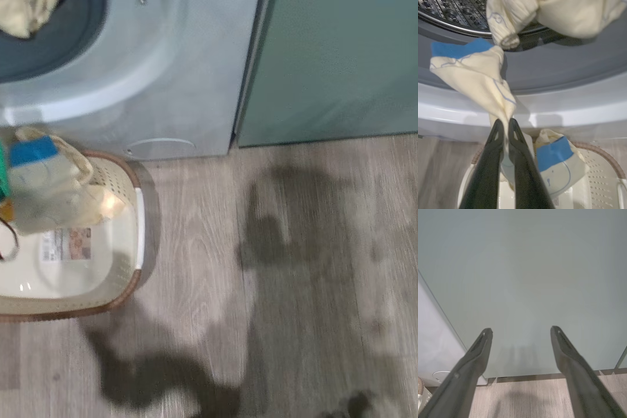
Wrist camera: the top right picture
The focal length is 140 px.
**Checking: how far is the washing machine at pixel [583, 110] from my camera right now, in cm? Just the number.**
19.7

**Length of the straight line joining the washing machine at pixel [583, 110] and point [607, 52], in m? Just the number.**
0.099

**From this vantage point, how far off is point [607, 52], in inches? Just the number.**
4.4

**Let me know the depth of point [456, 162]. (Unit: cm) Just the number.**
46.3

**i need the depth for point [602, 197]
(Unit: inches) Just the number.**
10.8

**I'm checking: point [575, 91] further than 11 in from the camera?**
No.

